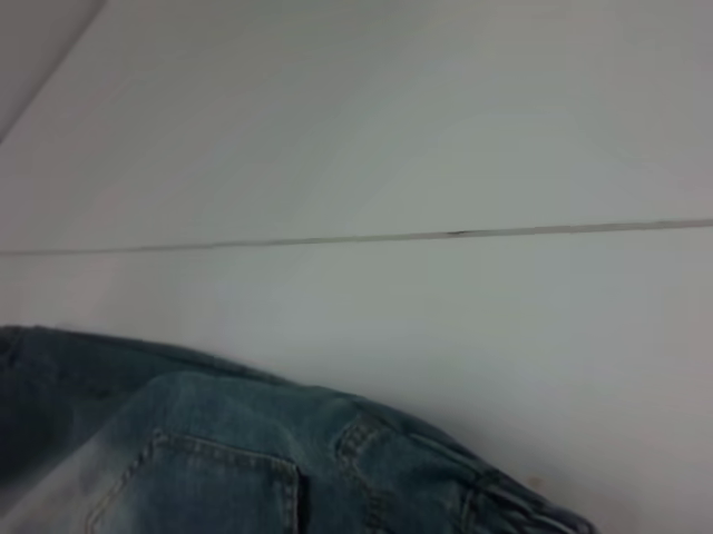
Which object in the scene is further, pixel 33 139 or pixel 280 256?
pixel 33 139

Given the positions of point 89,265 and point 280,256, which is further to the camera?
point 89,265

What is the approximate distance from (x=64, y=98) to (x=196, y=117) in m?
0.300

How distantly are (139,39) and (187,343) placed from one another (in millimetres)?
543

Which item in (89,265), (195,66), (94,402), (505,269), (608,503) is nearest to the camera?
(608,503)

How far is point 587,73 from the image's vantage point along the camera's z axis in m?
0.441

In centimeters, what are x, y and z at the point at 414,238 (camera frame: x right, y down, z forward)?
(3.2, -1.9, 42.5)

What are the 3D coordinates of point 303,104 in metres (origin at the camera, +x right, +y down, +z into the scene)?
(-0.052, -0.143, 0.585)

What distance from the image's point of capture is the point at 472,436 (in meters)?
0.327

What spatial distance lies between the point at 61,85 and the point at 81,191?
0.288 meters

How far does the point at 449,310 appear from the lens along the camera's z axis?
1.241ft

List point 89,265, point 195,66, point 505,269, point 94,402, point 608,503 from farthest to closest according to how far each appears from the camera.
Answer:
point 195,66 > point 89,265 > point 94,402 > point 505,269 > point 608,503

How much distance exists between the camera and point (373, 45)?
587 millimetres

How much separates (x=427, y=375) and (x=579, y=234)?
11.3 cm

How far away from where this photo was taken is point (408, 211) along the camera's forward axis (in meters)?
0.442

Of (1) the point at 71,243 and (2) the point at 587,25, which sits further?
(1) the point at 71,243

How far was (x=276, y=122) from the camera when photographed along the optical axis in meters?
0.588

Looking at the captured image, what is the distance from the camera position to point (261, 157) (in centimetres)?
56.6

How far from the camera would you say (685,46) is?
1.361 ft

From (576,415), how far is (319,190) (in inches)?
10.32

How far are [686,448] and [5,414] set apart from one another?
44.0 centimetres

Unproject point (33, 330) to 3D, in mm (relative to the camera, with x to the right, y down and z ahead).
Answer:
(-259, 49, 535)

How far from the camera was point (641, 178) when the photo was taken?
372 mm
